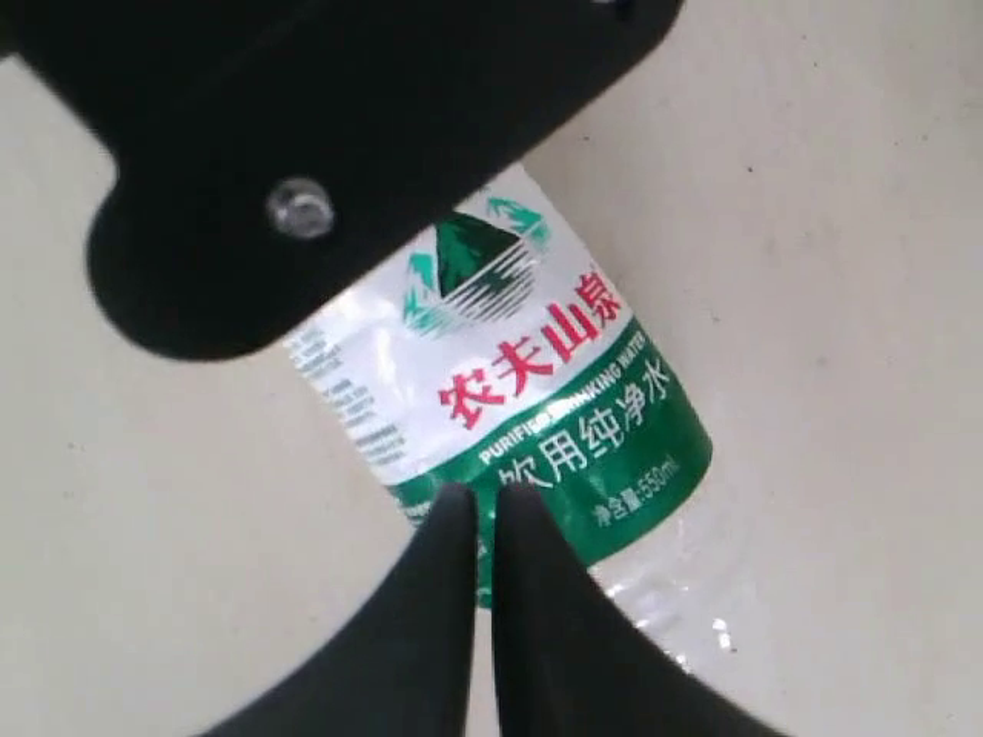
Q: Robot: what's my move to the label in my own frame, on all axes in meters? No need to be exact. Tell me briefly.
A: You'd move 0.00m right, 0.01m up and 0.05m forward.
